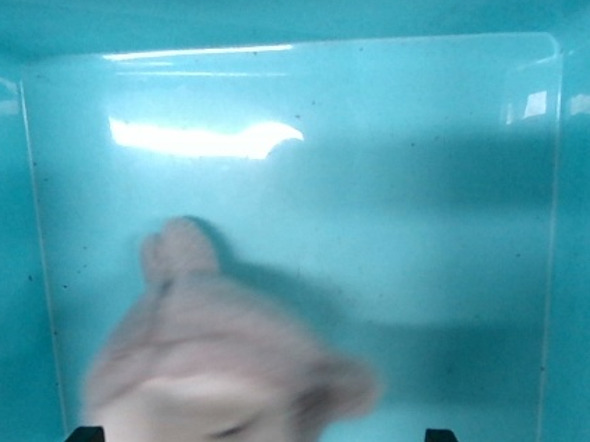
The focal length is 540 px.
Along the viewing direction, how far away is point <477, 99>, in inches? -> Roughly 8.5 inches from the viewpoint.
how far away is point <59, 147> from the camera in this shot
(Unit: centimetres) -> Point <59, 147> sits about 23.1 centimetres away.
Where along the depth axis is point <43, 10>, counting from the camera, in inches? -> It's roughly 6.7 inches from the lens.
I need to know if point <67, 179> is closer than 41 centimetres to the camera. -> yes
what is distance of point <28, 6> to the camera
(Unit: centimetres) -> That's 16.6 centimetres.
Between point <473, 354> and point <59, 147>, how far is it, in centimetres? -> Somewhere around 19.8 centimetres.
